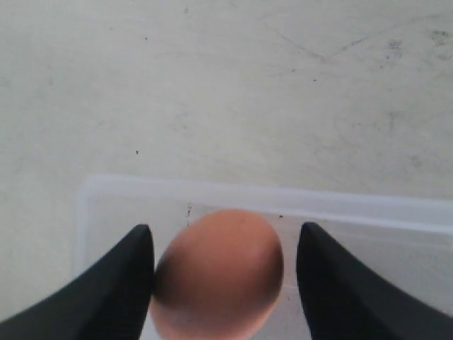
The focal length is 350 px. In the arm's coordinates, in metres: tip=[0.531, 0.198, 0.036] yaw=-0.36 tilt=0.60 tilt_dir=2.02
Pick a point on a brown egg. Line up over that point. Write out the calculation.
Brown egg: at (219, 273)
Going straight down, the gripper lands at: (223, 247)
Gap right in the image ≈ 0.005 m
Gap up in the image ≈ -0.005 m
Image right, in the arm's axes = (cos(yaw), sin(yaw)) = (cos(-0.36), sin(-0.36)) = (0.936, -0.352)
Image up, in the arm's axes = (-sin(yaw), cos(yaw)) = (0.352, 0.936)
Move = gap right × image right + gap up × image up = 0.005 × (0.936, -0.352) + (-0.005) × (0.352, 0.936) = (0.003, -0.006) m
Target = tip + move = (0.531, 0.198) + (0.003, -0.006) = (0.534, 0.192) m
Length of the move = √(0.003² + (-0.006)²) = 0.007 m
Lined up already (within 0.02 m)? 0.007 < 0.02, so yes
